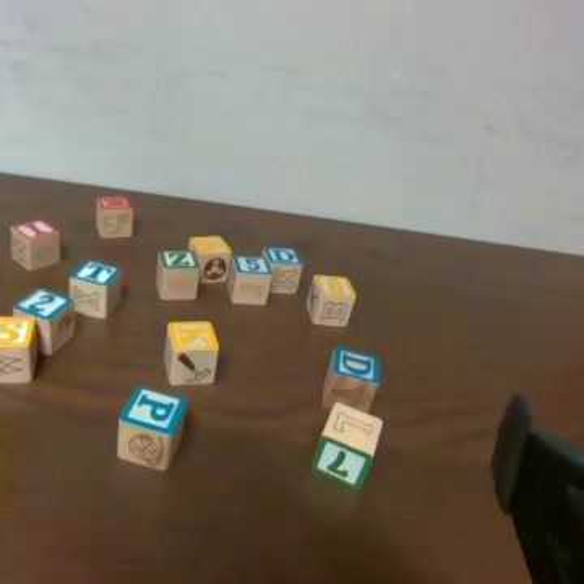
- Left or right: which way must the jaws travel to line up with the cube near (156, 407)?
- Left.
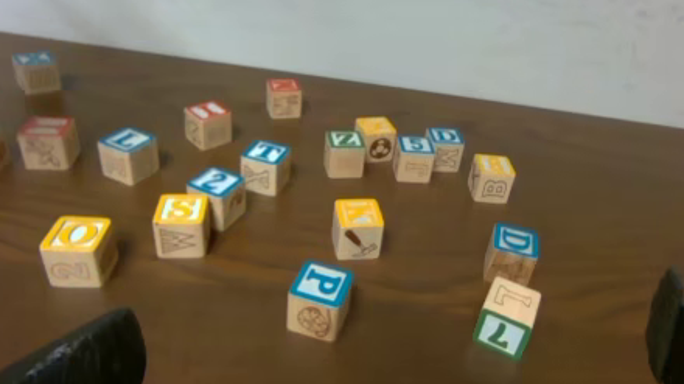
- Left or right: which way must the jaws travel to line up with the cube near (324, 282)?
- Left.
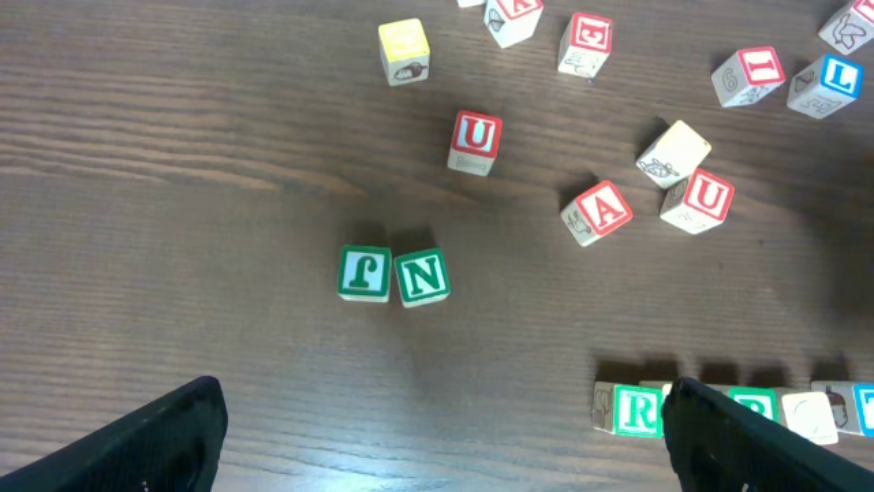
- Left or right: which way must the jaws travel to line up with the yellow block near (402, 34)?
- Left.
